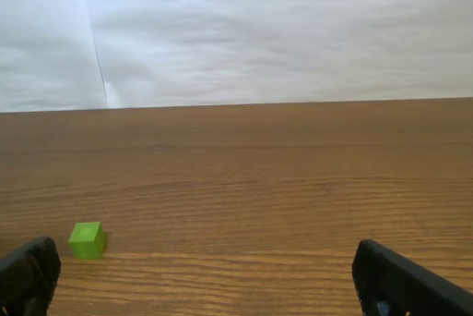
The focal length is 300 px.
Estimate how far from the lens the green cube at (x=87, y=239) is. 0.307 m.
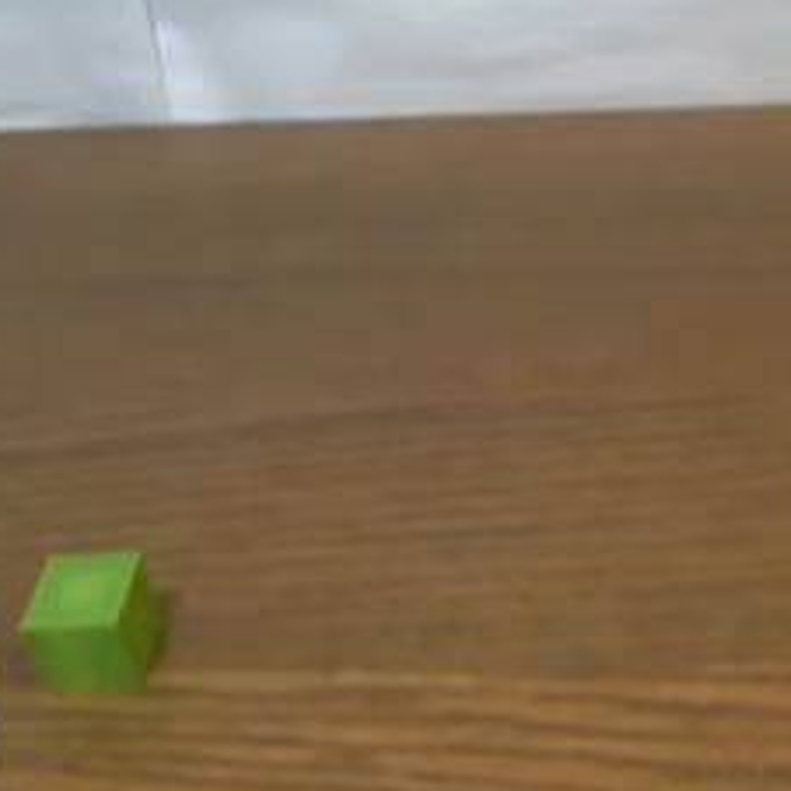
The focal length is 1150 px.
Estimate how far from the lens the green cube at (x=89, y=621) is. 0.307 m.
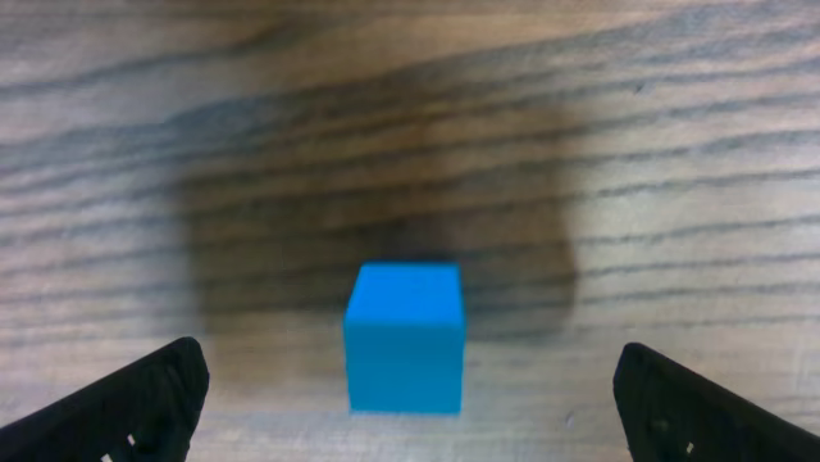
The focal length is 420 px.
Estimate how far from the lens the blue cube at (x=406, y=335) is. 0.089 m.
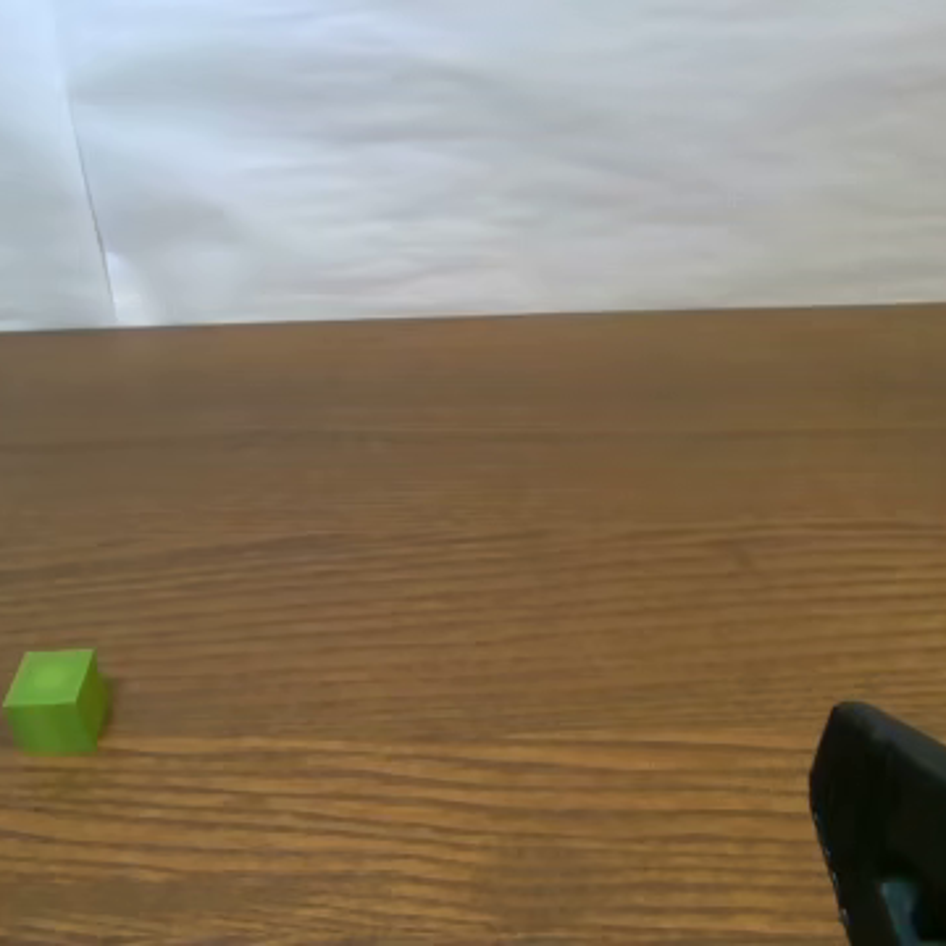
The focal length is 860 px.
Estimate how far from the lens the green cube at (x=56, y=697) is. 0.307 m.
